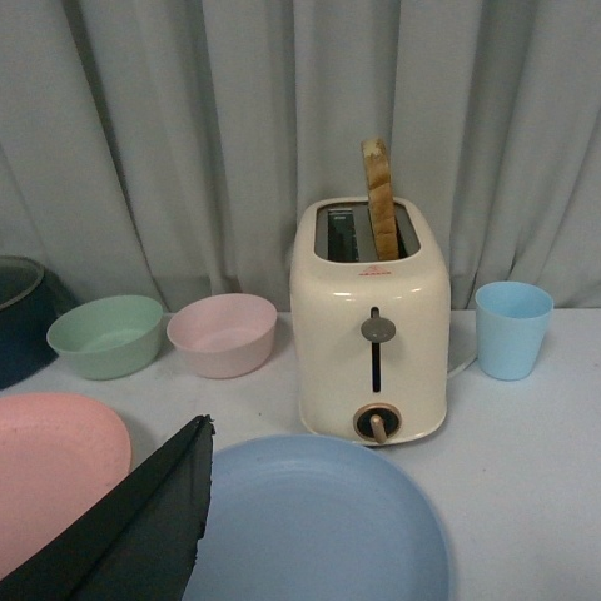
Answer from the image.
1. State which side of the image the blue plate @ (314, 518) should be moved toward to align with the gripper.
right
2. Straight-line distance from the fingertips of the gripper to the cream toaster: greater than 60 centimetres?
no
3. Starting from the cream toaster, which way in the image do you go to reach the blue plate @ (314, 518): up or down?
down
